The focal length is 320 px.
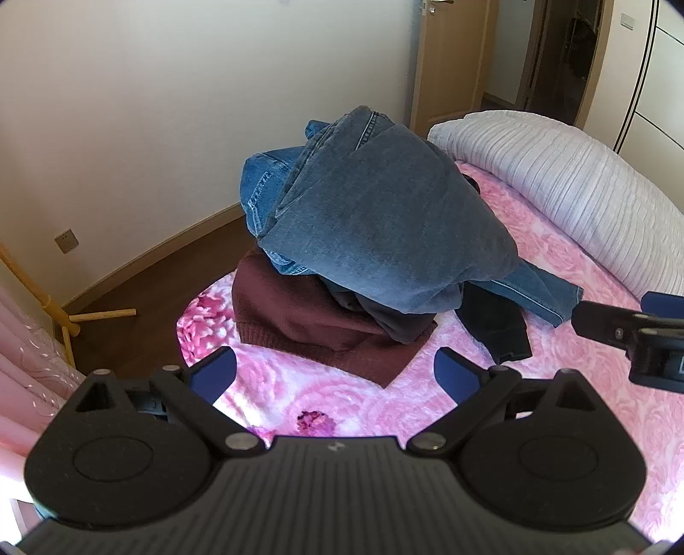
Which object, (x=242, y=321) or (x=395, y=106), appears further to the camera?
(x=395, y=106)

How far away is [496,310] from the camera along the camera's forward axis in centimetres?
53.3

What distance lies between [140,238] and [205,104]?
0.69 metres

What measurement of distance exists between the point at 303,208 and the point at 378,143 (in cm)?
12.3

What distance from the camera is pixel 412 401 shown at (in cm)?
43.0

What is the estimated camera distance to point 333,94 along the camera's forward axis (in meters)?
1.49

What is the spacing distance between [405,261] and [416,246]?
20 millimetres

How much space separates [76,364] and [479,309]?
1.56 m

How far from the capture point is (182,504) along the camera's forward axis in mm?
38

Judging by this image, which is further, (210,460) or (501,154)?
(501,154)

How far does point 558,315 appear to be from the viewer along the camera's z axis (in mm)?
505

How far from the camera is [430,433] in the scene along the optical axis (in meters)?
0.06

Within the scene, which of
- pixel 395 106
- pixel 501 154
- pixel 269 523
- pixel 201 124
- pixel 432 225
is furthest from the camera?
pixel 395 106

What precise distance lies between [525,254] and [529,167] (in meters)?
0.27

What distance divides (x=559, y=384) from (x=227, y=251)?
5.039 ft

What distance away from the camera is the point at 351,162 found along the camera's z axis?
318 mm

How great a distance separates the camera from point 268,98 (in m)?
1.28

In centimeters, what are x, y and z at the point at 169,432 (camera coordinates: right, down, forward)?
(-3.8, 3.6, 5.7)

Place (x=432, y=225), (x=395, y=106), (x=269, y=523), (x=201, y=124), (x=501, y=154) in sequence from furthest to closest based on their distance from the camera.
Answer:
(x=395, y=106) → (x=201, y=124) → (x=501, y=154) → (x=432, y=225) → (x=269, y=523)

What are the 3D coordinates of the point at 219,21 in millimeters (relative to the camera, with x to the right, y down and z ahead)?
(-476, -1003, 878)

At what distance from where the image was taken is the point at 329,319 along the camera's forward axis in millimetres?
459

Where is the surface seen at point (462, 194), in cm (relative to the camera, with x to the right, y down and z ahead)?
(14.3, -9.4, 34.3)
